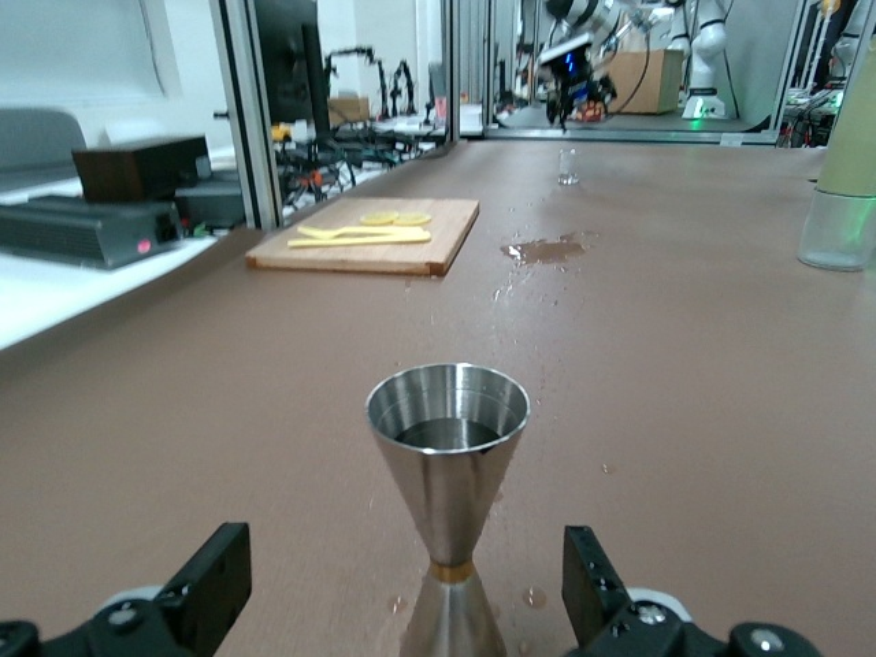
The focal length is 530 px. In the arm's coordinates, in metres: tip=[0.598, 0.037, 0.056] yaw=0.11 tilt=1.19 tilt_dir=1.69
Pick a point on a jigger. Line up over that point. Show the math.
Jigger: at (448, 423)
Going straight down, the gripper lands at: (409, 534)
Offset right in the picture ≈ 0.014 m
Offset up in the picture ≈ 0.025 m
Picture right, in the arm's axes = (cos(yaw), sin(yaw)) = (cos(0.11), sin(0.11)) = (0.994, 0.110)
Picture up, in the arm's axes = (-sin(yaw), cos(yaw)) = (-0.110, 0.994)
Move = offset right * picture right + offset up * picture up = 0.014 * (0.994, 0.110) + 0.025 * (-0.110, 0.994) = (0.011, 0.026) m
New position = tip + move = (0.598, 0.037) + (0.011, 0.026) = (0.609, 0.063) m
Length of the move = sqrt(0.011^2 + 0.026^2) = 0.028 m
Lined up to begin with (within 0.02 m)? 0.028 >= 0.02, so no
